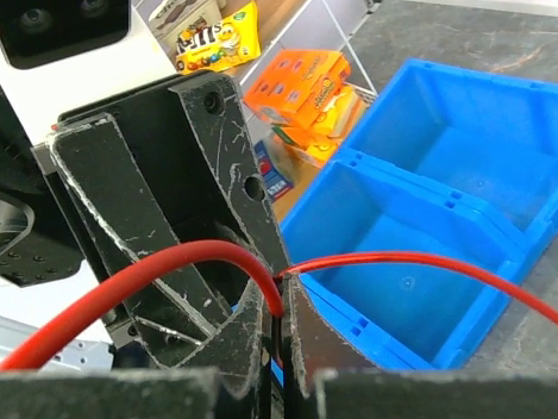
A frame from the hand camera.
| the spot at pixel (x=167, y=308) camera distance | 0.161 m |
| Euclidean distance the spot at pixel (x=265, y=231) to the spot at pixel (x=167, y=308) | 0.044 m |
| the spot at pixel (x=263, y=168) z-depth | 0.693 m |
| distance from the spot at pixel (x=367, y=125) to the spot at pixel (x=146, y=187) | 0.456 m |
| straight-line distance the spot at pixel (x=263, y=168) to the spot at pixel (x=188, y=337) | 0.541 m |
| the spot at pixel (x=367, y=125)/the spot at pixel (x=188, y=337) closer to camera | The spot at pixel (x=188, y=337) |
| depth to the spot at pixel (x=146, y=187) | 0.150 m |
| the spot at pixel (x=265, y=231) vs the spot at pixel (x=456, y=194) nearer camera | The spot at pixel (x=265, y=231) |
